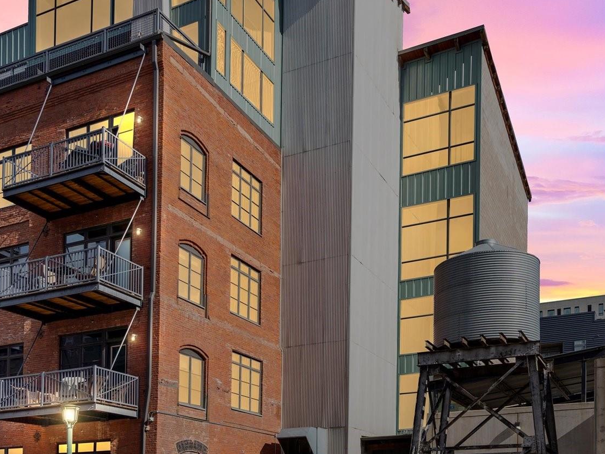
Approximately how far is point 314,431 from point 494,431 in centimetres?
803

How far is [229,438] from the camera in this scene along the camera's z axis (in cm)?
3572

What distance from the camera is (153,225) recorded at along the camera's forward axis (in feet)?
107

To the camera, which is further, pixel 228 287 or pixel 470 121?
pixel 470 121

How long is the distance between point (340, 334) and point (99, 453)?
38.0ft

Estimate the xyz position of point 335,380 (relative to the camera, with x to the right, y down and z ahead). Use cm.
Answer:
(135, 629, 3926)

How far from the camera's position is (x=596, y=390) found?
25.5 meters

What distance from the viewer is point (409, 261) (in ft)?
148

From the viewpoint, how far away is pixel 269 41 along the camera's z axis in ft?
142

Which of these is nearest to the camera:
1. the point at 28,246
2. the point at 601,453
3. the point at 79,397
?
the point at 601,453

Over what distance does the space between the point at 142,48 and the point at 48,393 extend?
12.5 metres

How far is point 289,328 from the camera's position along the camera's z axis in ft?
135

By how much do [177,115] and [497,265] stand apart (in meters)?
12.9

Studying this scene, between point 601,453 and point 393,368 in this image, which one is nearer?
point 601,453

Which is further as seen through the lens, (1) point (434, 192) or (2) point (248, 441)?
(1) point (434, 192)

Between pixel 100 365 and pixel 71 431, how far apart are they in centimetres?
598

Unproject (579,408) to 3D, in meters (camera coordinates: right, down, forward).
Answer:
(8.93, 5.83, 30.89)

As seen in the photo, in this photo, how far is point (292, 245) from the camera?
41787 millimetres

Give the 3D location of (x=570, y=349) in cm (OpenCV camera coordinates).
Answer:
(1570, 716, 5618)

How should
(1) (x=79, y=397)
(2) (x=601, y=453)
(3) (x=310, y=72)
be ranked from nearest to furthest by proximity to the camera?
(2) (x=601, y=453) < (1) (x=79, y=397) < (3) (x=310, y=72)

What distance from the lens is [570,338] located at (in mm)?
59029

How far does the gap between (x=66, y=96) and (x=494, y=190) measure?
22.4 metres

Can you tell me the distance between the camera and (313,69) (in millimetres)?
43329
